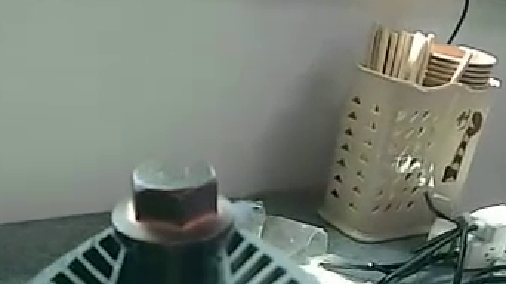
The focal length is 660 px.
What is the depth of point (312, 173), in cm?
72.8
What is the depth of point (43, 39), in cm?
50.6
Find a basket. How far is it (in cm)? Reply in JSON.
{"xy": [407, 139], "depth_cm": 61.2}
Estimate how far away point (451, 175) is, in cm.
66.5
